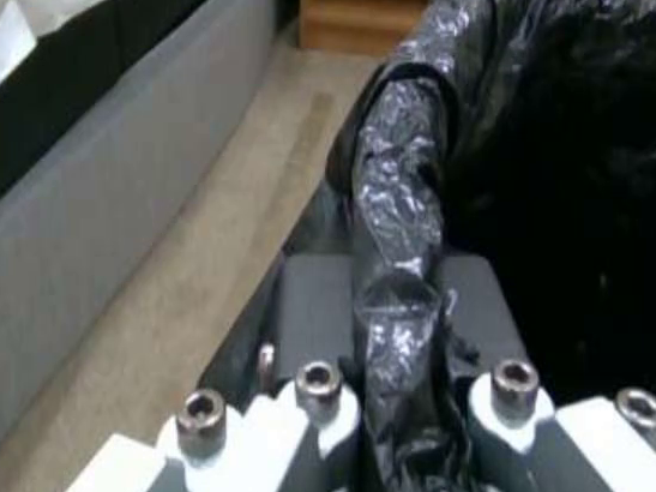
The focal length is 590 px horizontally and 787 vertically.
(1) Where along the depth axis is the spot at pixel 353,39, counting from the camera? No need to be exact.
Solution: 141 centimetres.
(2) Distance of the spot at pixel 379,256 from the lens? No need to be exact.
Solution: 11 centimetres.
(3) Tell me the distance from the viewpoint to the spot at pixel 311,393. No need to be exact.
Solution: 9 centimetres.
